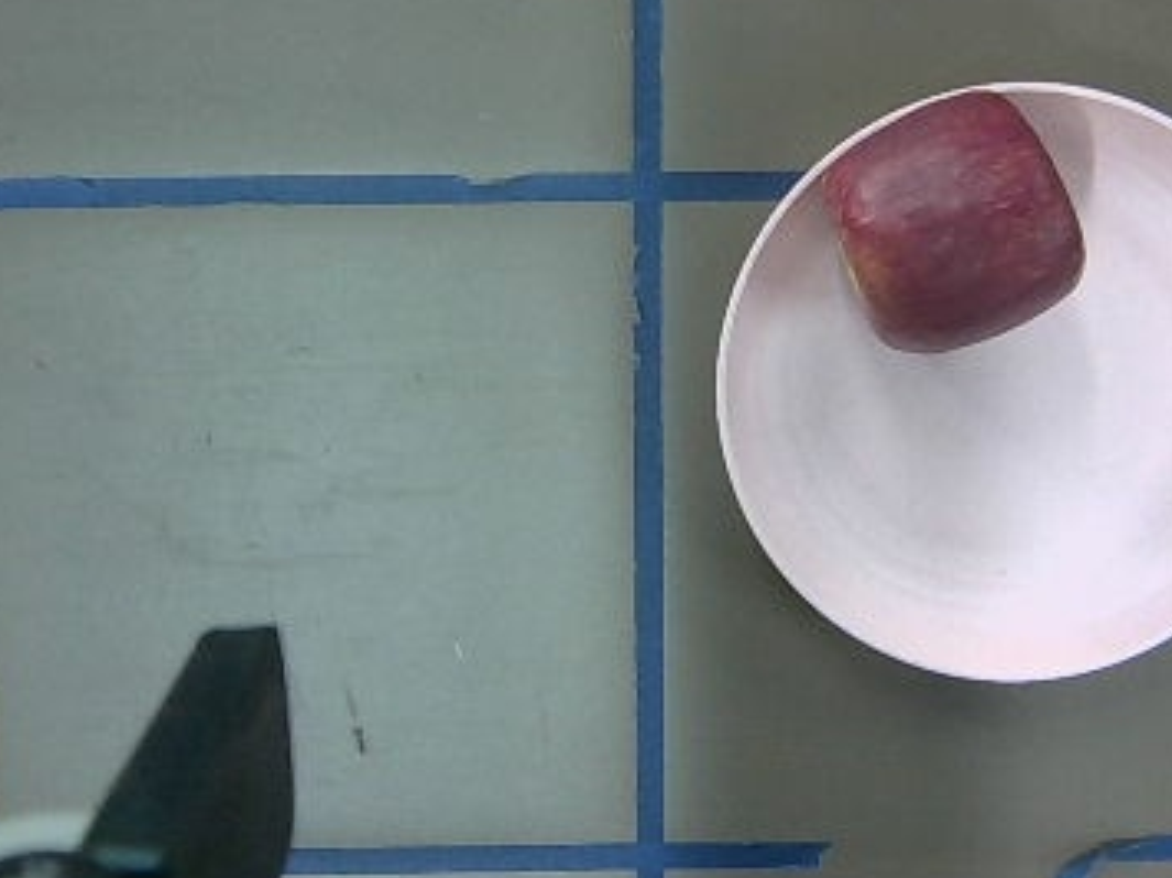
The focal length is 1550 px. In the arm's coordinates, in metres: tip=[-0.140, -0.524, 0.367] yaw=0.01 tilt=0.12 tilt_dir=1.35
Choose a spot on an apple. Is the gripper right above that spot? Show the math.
Apple: pixel (959, 216)
Going straight down, the gripper lands at: (668, 308)
Offset right in the image ≈ 0.082 m
Offset up in the image ≈ 0.033 m
Image right, in the arm's axes = (cos(yaw), sin(yaw)) = (cos(0.01), sin(0.01)) = (1.000, 0.010)
Image up, in the arm's axes = (-sin(yaw), cos(yaw)) = (-0.010, 1.000)
Move = offset right × image right + offset up × image up = 0.082 × (1.000, 0.010) + 0.033 × (-0.010, 1.000) = (0.082, 0.034) m
New position = tip + move = (-0.140, -0.524) + (0.082, 0.034) = (-0.058, -0.490) m
Length of the move = √(0.082² + 0.034²) = 0.089 m
Lined up (within 0.02 m)? 0.089 ≥ 0.02, so no
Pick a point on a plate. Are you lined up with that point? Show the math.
Plate: pixel (1041, 526)
Going straight down, the gripper lands at: (668, 308)
Offset right in the image ≈ 0.126 m
Offset up in the image ≈ -0.076 m
Image right, in the arm's axes = (cos(yaw), sin(yaw)) = (cos(0.01), sin(0.01)) = (1.000, 0.010)
Image up, in the arm's axes = (-sin(yaw), cos(yaw)) = (-0.010, 1.000)
Move = offset right × image right + offset up × image up = 0.126 × (1.000, 0.010) + (-0.076) × (-0.010, 1.000) = (0.127, -0.075) m
New position = tip + move = (-0.140, -0.524) + (0.127, -0.075) = (-0.013, -0.599) m
Length of the move = √(0.127² + (-0.075)²) = 0.147 m
Lined up (within 0.02 m)? 0.147 ≥ 0.02, so no
